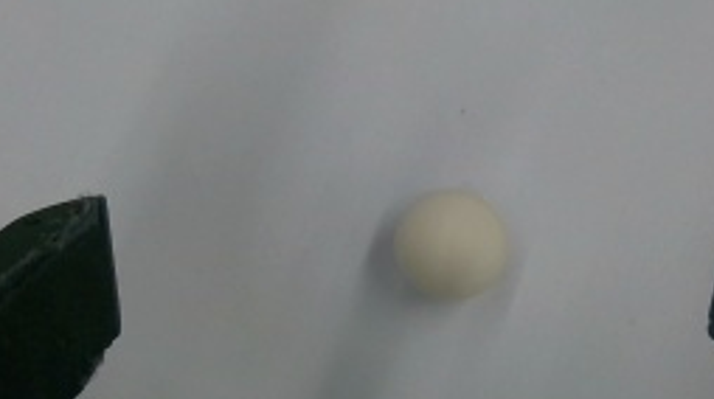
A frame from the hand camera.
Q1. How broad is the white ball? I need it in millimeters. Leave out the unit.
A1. 39

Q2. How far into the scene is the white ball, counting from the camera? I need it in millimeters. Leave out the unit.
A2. 203

